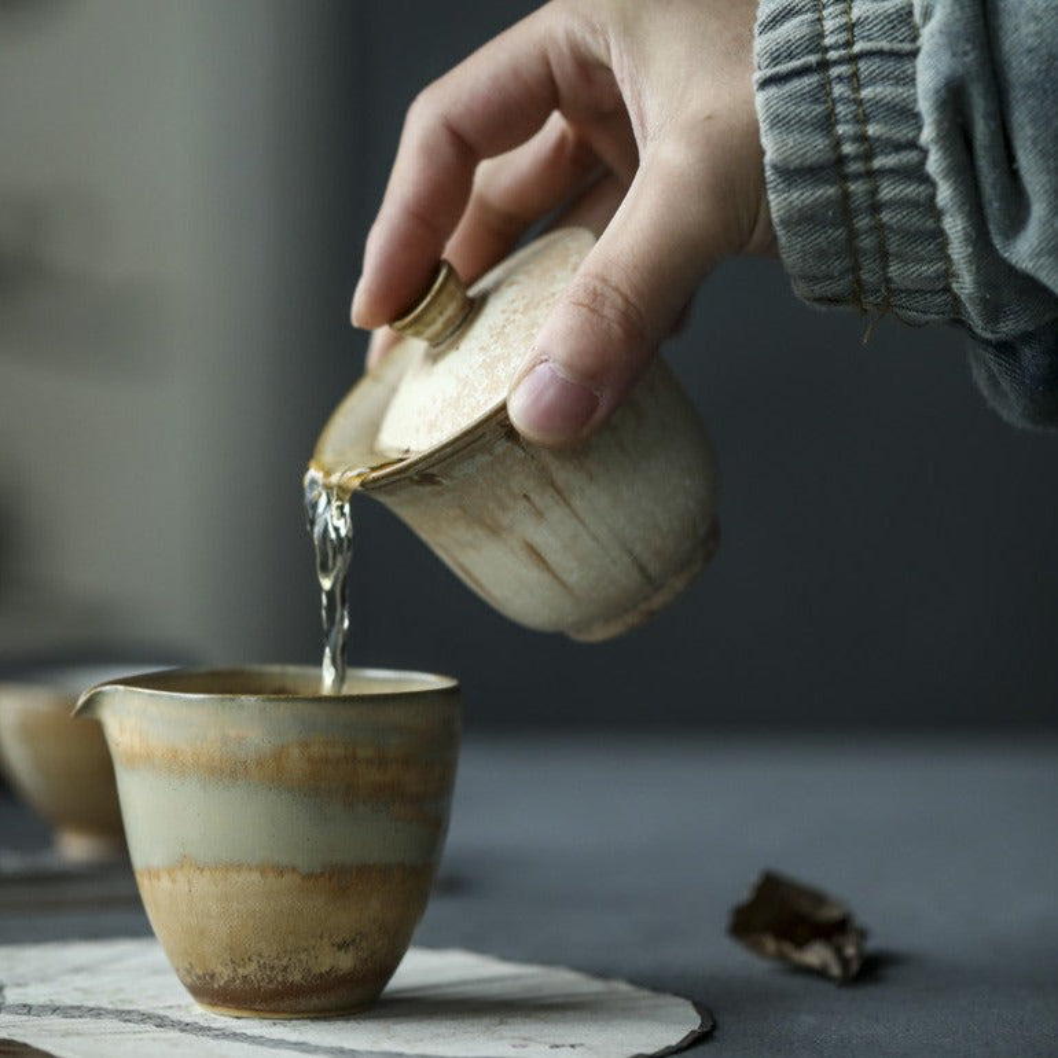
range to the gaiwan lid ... 59.7 cm
